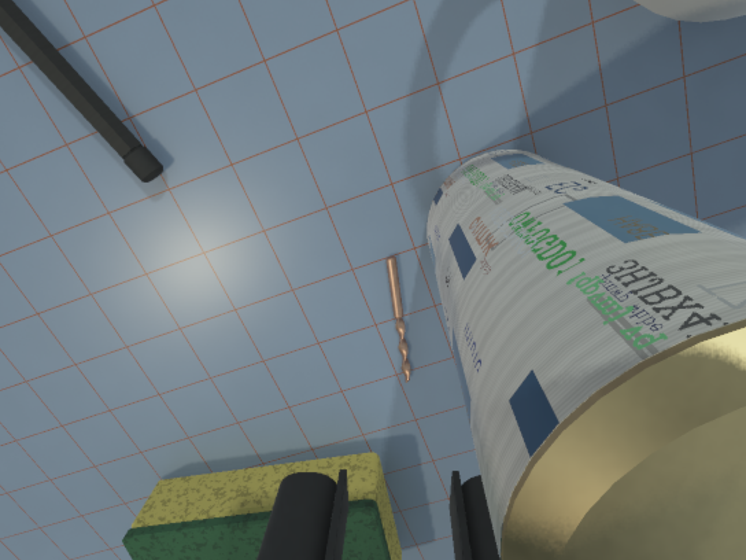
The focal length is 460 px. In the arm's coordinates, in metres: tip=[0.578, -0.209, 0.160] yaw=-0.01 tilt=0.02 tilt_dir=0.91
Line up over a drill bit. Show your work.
Drill bit: at (398, 312)
Spot straight below the gripper: (397, 320)
Offset right in the image ≈ 0.000 m
Offset up in the image ≈ 0.004 m
Image right, in the arm's axes = (cos(yaw), sin(yaw)) = (cos(-0.01), sin(-0.01)) = (1.000, -0.010)
Image up, in the arm's axes = (-sin(yaw), cos(yaw)) = (0.010, 1.000)
Move = offset right × image right + offset up × image up = 0.000 × (1.000, -0.010) + 0.004 × (0.010, 1.000) = (0.000, 0.004) m
New position = tip + move = (0.578, -0.209) + (0.000, 0.004) = (0.578, -0.205) m
Length of the move = √(0.000² + 0.004²) = 0.004 m
Lined up before moving (within 0.02 m)? 0.004 < 0.02, so yes
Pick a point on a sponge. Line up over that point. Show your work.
Sponge: at (225, 529)
Spot straight below the gripper: (397, 320)
Offset right in the image ≈ -0.069 m
Offset up in the image ≈ -0.079 m
Image right, in the arm's axes = (cos(yaw), sin(yaw)) = (cos(-0.01), sin(-0.01)) = (1.000, -0.010)
Image up, in the arm's axes = (-sin(yaw), cos(yaw)) = (0.010, 1.000)
Move = offset right × image right + offset up × image up = -0.069 × (1.000, -0.010) + (-0.079) × (0.010, 1.000) = (-0.070, -0.078) m
New position = tip + move = (0.578, -0.209) + (-0.070, -0.078) = (0.508, -0.287) m
Length of the move = √((-0.070)² + (-0.078)²) = 0.105 m
Lined up before moving (within 0.02 m)? 0.105 ≥ 0.02, so no
